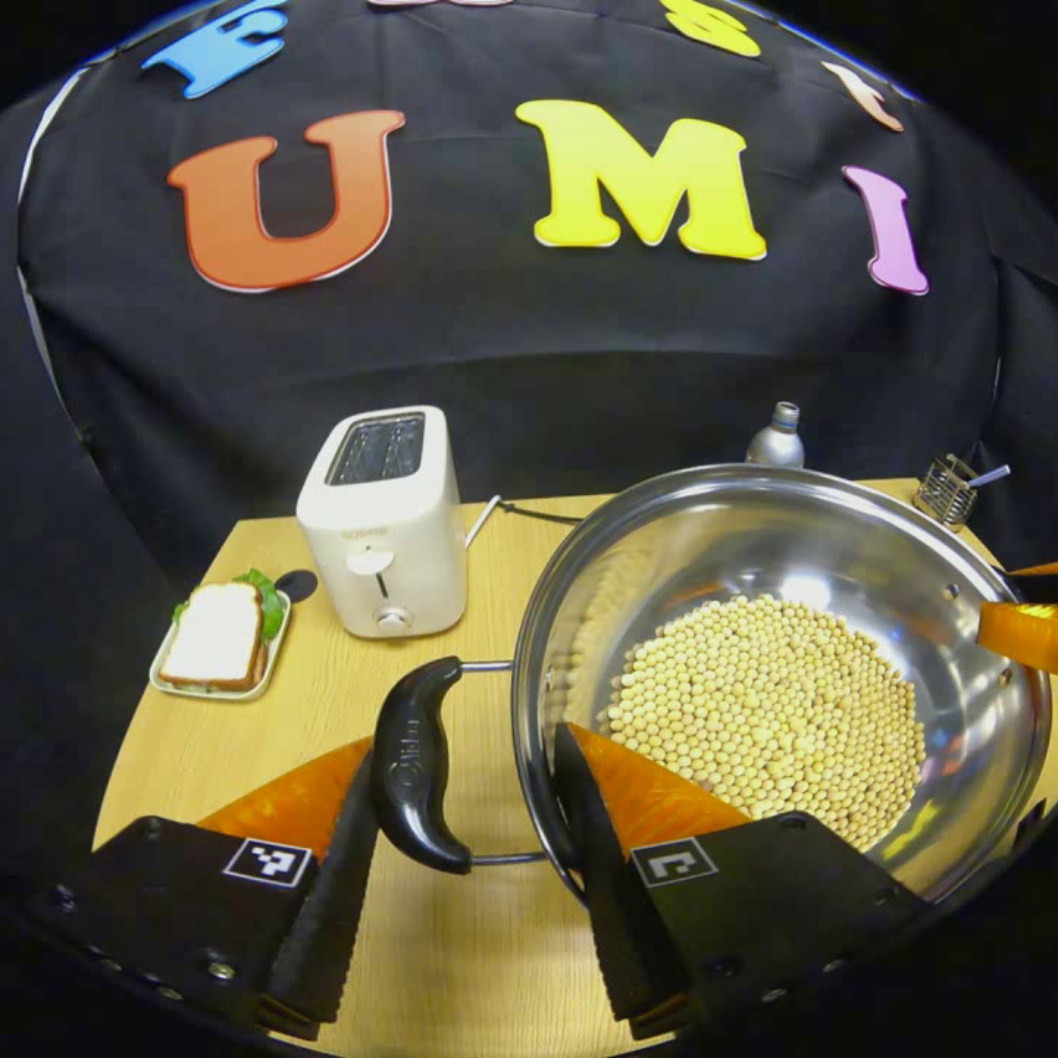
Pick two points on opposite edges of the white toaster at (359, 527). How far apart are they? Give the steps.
Actual size ≈ 11.8 cm
Opposite edges: (305, 534), (456, 515)
Apparent size = √((456 − 305)² + (534 − 515)²) = 152 px
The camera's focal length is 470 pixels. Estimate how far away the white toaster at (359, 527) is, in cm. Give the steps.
Depth = focal length × actual size ÷ apparent size = 470 × 11.8 ÷ 152 = 36.5 cm
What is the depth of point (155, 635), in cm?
61.4
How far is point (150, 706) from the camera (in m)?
0.346
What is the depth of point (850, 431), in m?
0.623
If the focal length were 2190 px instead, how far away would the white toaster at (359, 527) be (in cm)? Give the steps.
Depth = focal length × actual size ÷ apparent size = 2190 × 11.8 ÷ 152 = 170.0 cm
